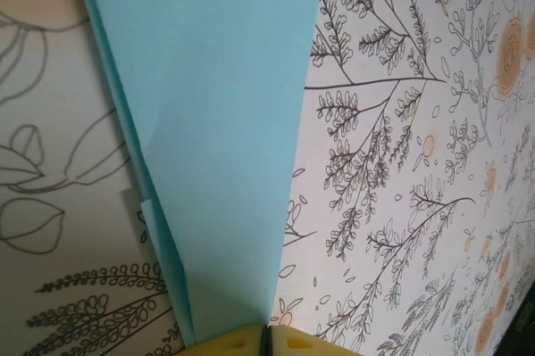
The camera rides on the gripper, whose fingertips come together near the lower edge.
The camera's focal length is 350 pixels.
Compared with the fingertips, the folded turquoise paper @ [220, 161] sits off to the side by 0.4 inches left.
